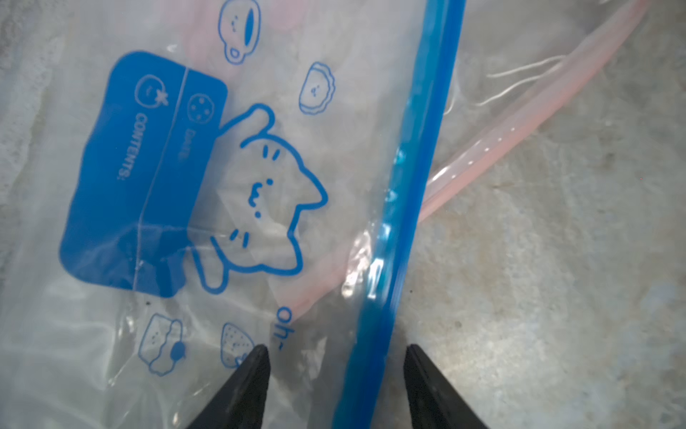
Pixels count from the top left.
Operator: If you stretched a string from the surface at (578,94) straight to the zip-top bag located at (259,208), how long would it be in cm? Round it. Digits only.
Robot: 14
Operator: If you stretched a string from the surface at (515,96) straight to the surface at (370,150), how long would it be in cm? Round it. Digits only.
Robot: 6
Operator: If you stretched a string from the surface at (489,222) straight to the surface at (101,247), how long would it be in cm? Round it. Digits only.
Robot: 15
Operator: If you stretched a string from the surface at (201,186) straight to the surface at (155,412), how long would it be in cm? Round it. Digits only.
Robot: 9
Operator: What's the camera depth reading for the zip-top bag located at (259,208) in cm? Round it. Digits only.
Robot: 10
Operator: So how far away from us is the surface at (155,412) in this picture in cm? Round it. Digits only.
Robot: 10
